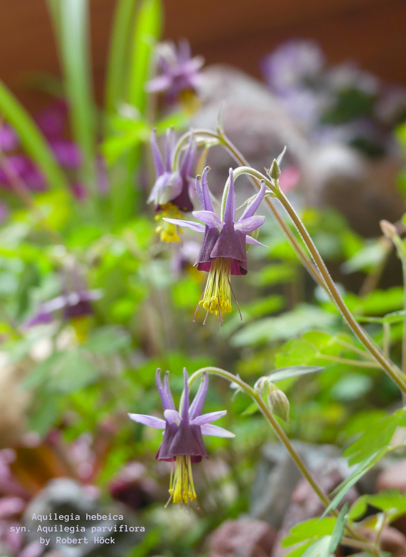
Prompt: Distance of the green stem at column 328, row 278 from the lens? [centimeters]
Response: roughly 18.2 cm

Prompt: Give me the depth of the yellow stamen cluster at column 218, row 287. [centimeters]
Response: roughly 17.3 cm

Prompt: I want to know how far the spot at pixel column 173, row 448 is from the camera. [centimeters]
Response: roughly 17.8 cm

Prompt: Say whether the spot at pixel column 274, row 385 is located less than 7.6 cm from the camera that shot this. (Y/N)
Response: N

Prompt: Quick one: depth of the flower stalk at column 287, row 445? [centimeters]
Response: roughly 18.5 cm

